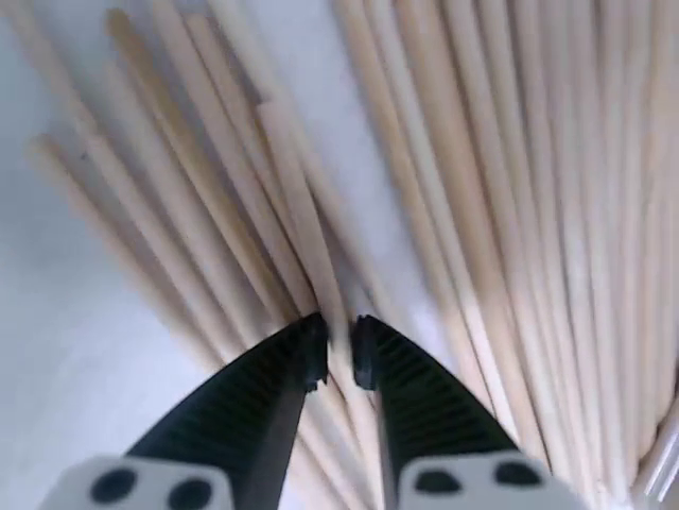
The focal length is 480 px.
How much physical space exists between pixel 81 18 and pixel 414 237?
0.095 metres

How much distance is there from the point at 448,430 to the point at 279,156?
2.83 inches

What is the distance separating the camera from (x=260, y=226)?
12.3 cm

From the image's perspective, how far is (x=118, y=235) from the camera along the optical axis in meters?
0.115

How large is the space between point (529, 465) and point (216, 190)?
0.088m

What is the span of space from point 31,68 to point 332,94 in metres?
0.064

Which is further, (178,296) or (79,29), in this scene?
(178,296)

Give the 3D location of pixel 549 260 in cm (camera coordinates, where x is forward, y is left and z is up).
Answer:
(15.4, -6.4, -0.2)

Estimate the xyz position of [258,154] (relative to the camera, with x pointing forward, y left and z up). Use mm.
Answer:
(115, 22, 24)

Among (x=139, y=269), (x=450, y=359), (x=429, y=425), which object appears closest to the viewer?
(x=429, y=425)

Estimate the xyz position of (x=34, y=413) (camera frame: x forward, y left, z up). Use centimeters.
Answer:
(12.3, 8.1, -4.1)

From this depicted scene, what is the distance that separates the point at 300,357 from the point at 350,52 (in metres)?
0.074

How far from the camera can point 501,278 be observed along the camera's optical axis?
151mm

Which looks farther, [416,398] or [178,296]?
[178,296]

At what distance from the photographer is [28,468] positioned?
0.417 ft

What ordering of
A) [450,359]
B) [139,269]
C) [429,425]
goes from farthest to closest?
[450,359] > [139,269] > [429,425]

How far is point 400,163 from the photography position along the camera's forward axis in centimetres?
12.7

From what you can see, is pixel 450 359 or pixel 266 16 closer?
pixel 266 16

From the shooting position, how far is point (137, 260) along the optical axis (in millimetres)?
118

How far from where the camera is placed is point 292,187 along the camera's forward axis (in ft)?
0.391

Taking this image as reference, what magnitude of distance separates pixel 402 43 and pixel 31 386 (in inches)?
4.93

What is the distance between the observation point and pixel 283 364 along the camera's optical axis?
4.28 inches

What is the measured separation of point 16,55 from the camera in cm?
9.5
